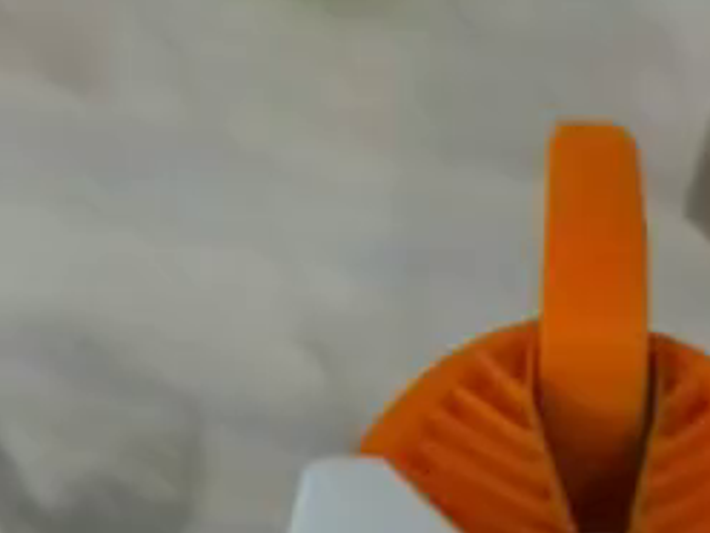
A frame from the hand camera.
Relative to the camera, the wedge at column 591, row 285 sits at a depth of 18.1 centimeters.
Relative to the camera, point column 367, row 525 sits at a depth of 15.1 centimeters.
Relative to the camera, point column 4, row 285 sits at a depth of 46.5 centimeters.
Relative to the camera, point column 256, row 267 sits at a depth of 40.2 centimeters.
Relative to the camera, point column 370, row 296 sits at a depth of 38.0 centimeters.
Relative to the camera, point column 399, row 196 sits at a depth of 36.8 centimeters.
